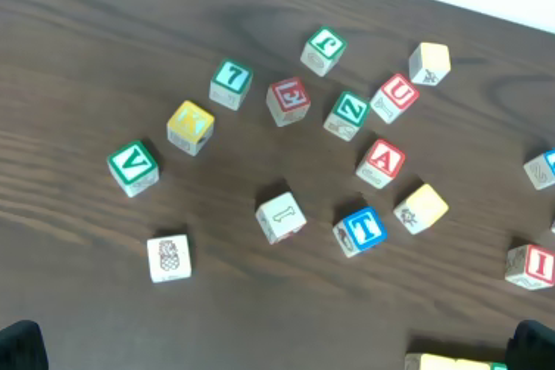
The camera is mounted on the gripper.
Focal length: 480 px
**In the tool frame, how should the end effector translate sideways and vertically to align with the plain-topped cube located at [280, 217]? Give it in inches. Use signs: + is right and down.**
(0.3, 5.1)

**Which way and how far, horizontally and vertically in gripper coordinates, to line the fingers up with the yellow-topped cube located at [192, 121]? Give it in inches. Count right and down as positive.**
(-2.7, 2.5)

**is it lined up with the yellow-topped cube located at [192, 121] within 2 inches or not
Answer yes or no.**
No.

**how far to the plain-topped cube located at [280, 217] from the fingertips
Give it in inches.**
11.8

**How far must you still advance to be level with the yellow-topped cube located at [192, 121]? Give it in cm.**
31.9

